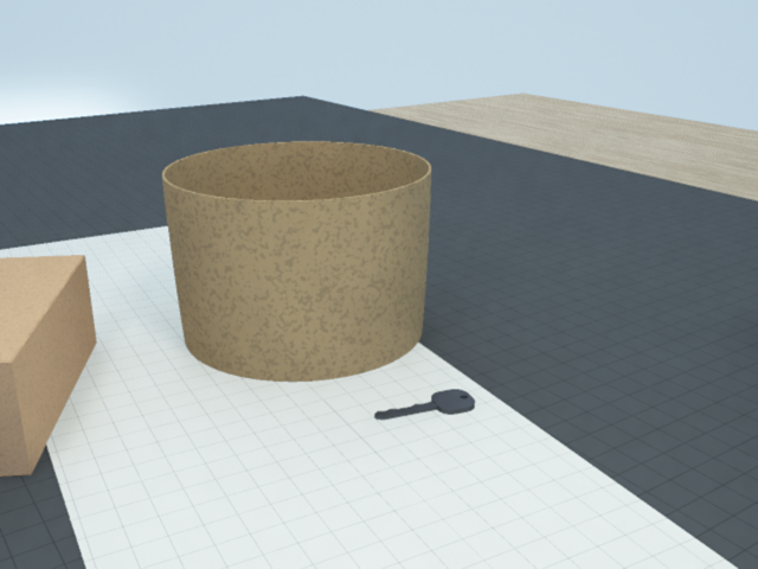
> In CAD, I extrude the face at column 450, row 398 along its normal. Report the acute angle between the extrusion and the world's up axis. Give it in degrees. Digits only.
0
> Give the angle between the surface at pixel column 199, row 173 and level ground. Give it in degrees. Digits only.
89
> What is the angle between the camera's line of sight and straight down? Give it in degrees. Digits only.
69
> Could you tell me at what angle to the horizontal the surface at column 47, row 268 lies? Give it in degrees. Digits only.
0
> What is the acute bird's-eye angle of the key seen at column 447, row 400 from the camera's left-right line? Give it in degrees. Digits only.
21
